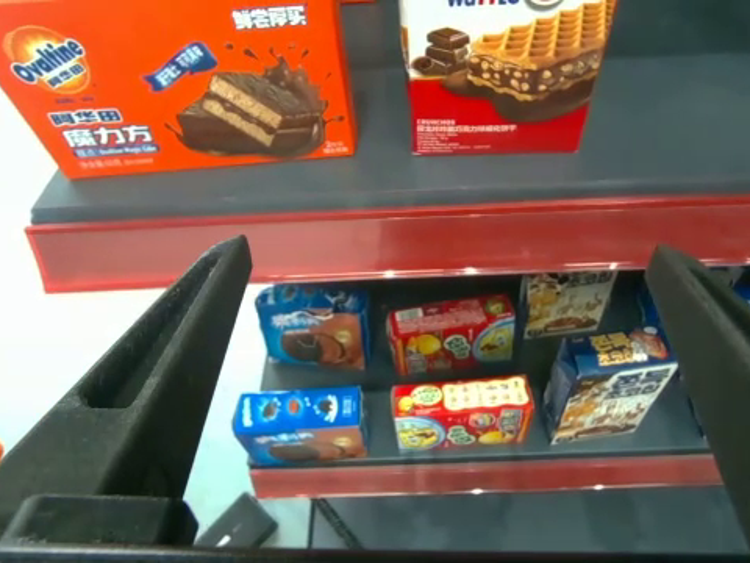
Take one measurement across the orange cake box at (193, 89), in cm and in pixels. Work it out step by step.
Actual size ≈ 17.4 cm
Opposite edges: (2, 89), (349, 89)
Apparent size = 349 − 2 = 347 px
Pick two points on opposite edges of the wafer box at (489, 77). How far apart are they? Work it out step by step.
Actual size ≈ 9.3 cm
Opposite edges: (408, 77), (596, 77)
Apparent size = 596 − 408 = 188 px
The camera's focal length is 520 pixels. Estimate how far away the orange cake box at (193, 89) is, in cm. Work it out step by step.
Distance from the camera = focal length × actual size / apparent size = 520 × 17.4 / 347 = 26.1 cm
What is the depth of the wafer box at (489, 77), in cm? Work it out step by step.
Distance from the camera = focal length × actual size / apparent size = 520 × 9.3 / 188 = 25.7 cm
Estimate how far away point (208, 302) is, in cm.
10.3
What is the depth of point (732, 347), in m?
0.096
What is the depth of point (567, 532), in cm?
90.7
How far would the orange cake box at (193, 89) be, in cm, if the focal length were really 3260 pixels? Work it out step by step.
Distance from the camera = focal length × actual size / apparent size = 3260 × 17.4 / 347 = 163.5 cm
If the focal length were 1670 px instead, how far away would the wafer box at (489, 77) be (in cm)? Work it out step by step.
Distance from the camera = focal length × actual size / apparent size = 1670 × 9.3 / 188 = 82.6 cm
